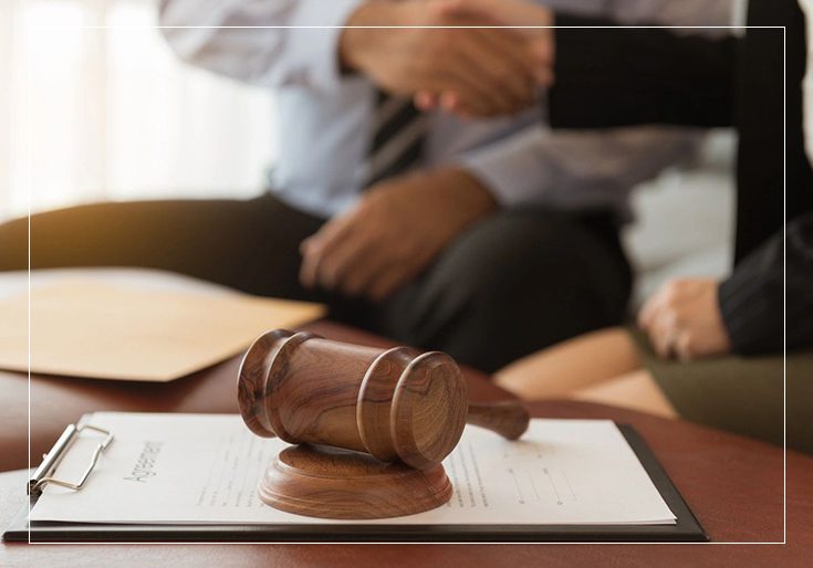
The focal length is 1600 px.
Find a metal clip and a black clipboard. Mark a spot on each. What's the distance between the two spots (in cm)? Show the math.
Metal clip: pixel (61, 453), depth ~ 77.8 cm
Black clipboard: pixel (379, 535), depth ~ 70.7 cm
Gap across the image ~ 15.8 cm
Depth gap = 77.8 - 70.7 = 7.1 cm
Total distance = sqrt(gap across the image**2 + depth gap**2) = sqrt(15.8**2 + 7.1**2) = 17.3 cm
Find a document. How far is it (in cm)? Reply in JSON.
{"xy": [239, 461], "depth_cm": 77.9}
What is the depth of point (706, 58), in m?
1.040
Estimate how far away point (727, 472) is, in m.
0.829
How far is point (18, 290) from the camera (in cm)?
97.9
